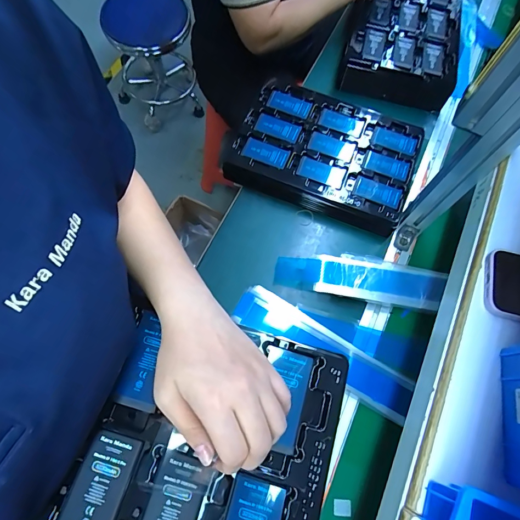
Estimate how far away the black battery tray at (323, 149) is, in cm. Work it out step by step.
Edge pixels: (239, 126), (410, 186)
True span ≈ 35.4 cm
Apparent span = √((410 - 239)² + (186 - 126)²) = 181 px
Focal length ≈ 340 px
Depth = focal length · true span / apparent span = 340 · 35.4 / 181 = 66.5 cm
